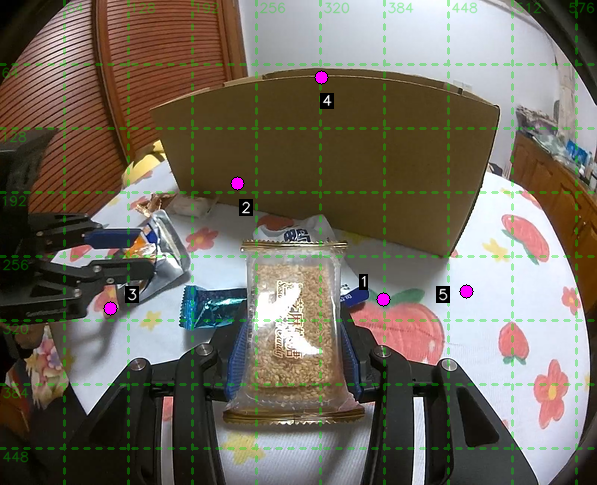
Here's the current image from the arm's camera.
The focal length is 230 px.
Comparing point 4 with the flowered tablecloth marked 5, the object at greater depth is the flowered tablecloth marked 5.
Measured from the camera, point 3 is one hundred forty-eight millimetres away.
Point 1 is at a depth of one hundred thirty-eight millimetres.
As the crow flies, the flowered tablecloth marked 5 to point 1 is sixty-eight millimetres.
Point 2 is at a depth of two hundred two millimetres.
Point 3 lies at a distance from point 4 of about two hundred thirty-five millimetres.
